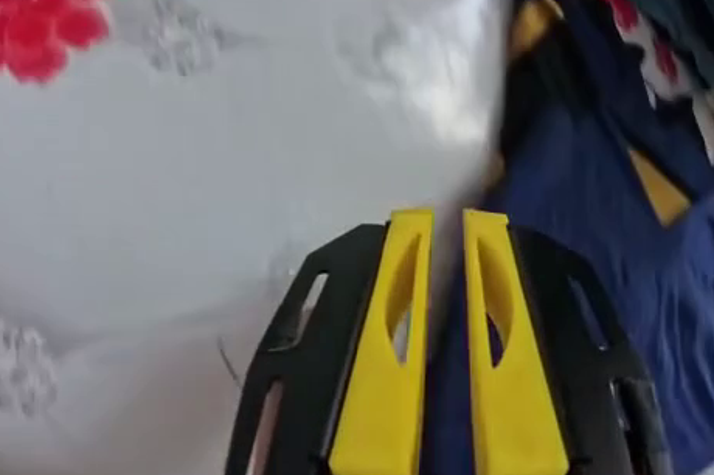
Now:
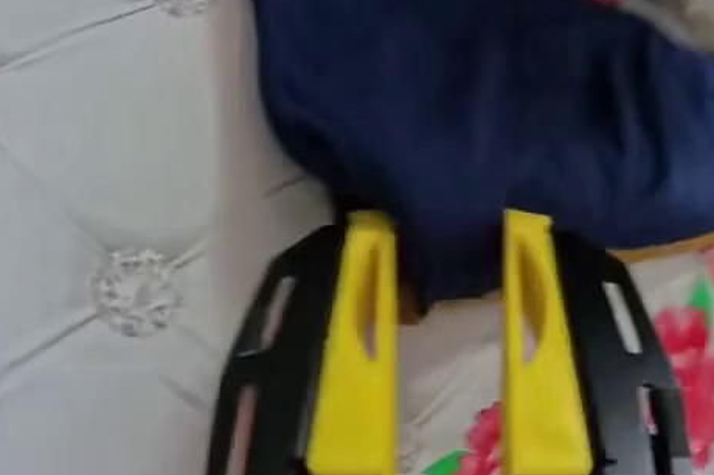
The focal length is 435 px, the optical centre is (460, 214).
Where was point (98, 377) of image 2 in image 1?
[366, 88]
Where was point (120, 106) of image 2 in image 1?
out of view
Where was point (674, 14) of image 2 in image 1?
[710, 110]
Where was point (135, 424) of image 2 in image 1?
[376, 127]
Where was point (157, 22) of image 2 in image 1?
out of view
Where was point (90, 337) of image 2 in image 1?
[371, 65]
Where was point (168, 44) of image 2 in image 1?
out of view
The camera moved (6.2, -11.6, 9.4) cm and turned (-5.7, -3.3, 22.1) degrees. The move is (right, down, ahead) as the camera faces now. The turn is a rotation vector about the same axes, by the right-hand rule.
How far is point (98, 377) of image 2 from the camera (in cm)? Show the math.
In image 1: (366, 88)
Lens distortion: too large to triangulate
Depth: about 10.8 cm
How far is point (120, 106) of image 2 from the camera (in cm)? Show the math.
In image 1: out of view, so can't triangulate
Depth: about 13.6 cm
